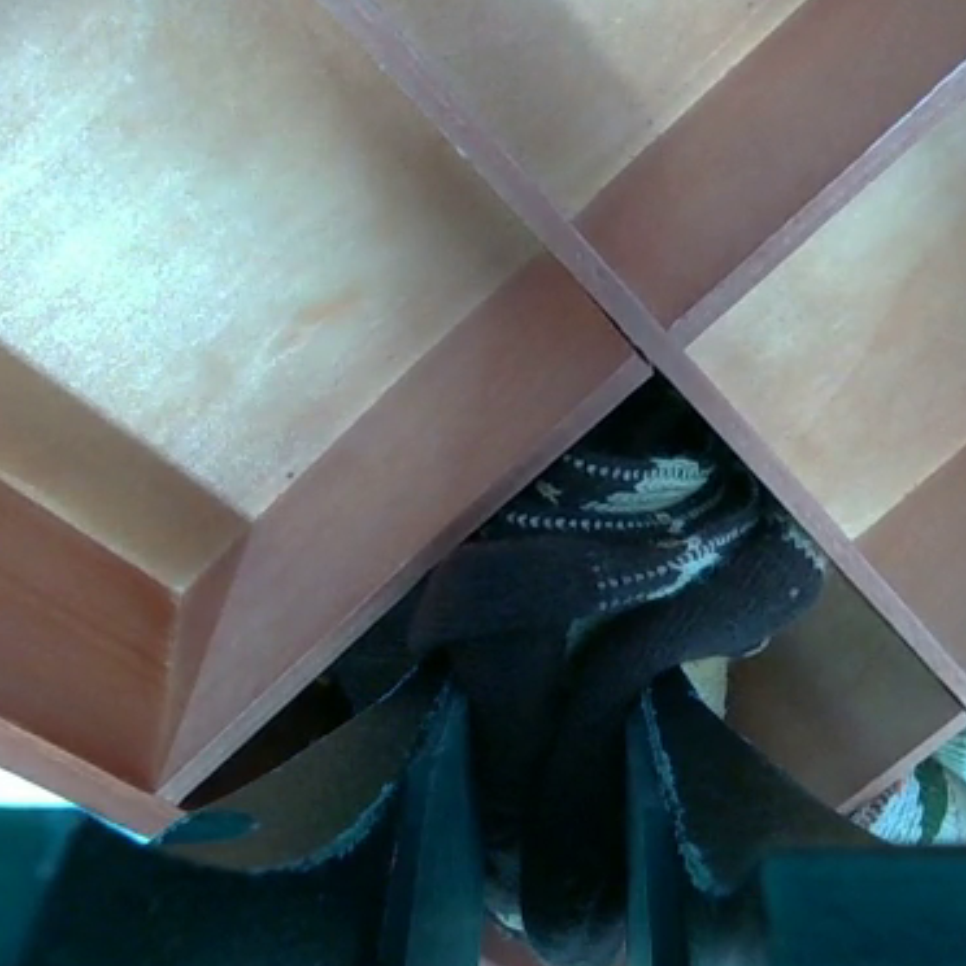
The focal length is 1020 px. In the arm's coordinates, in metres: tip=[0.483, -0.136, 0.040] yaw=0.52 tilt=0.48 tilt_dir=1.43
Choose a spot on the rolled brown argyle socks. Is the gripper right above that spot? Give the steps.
Rolled brown argyle socks: pixel (619, 551)
Going straight down, the gripper lands at: (512, 535)
Offset right in the image: about 0.004 m
Offset up in the image: about 0.023 m
Image right, in the arm's axes = (cos(yaw), sin(yaw)) = (cos(0.52), sin(0.52)) = (0.868, 0.497)
Image up, in the arm's axes = (-sin(yaw), cos(yaw)) = (-0.497, 0.868)
Move = offset right * image right + offset up * image up = 0.004 * (0.868, 0.497) + 0.023 * (-0.497, 0.868) = (-0.008, 0.022) m
New position = tip + move = (0.483, -0.136) + (-0.008, 0.022) = (0.475, -0.114) m
Length of the move = sqrt((-0.008)^2 + 0.022^2) = 0.023 m
Lined up (within 0.02 m)? 0.023 >= 0.02, so no
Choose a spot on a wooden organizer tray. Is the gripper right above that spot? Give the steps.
Wooden organizer tray: pixel (37, 229)
Going straight down, the gripper lands at: (512, 535)
Offset right in the image: about -0.061 m
Offset up in the image: about 0.056 m
Image right, in the arm's axes = (cos(yaw), sin(yaw)) = (cos(0.52), sin(0.52)) = (0.868, 0.497)
Image up, in the arm's axes = (-sin(yaw), cos(yaw)) = (-0.497, 0.868)
Move = offset right * image right + offset up * image up = -0.061 * (0.868, 0.497) + 0.056 * (-0.497, 0.868) = (-0.081, 0.018) m
New position = tip + move = (0.483, -0.136) + (-0.081, 0.018) = (0.402, -0.118) m
Length of the move = sqrt((-0.081)^2 + 0.018^2) = 0.083 m
Lined up (within 0.02 m)? 0.083 >= 0.02, so no
